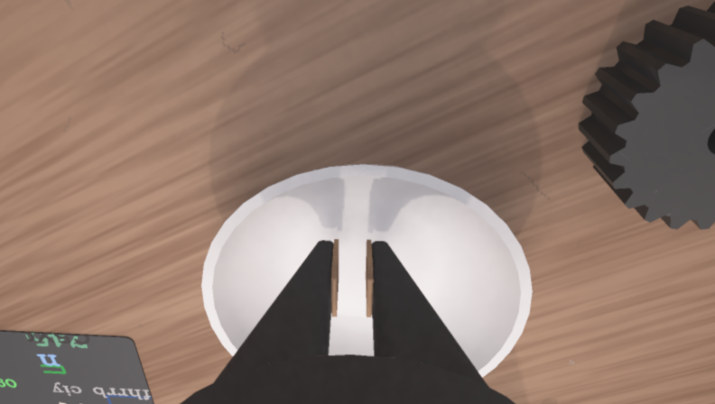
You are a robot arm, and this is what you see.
For the bowl at (x=355, y=211) versus the gear at (x=668, y=119), closer to the camera is the gear.
As for the spot at pixel (x=327, y=222) and the card at (x=57, y=375), the farther away is the card at (x=57, y=375).
The spot at pixel (x=578, y=311) is at a depth of 169 millimeters.
Measured from the camera, the spot at pixel (x=33, y=362) is 193 millimeters away.
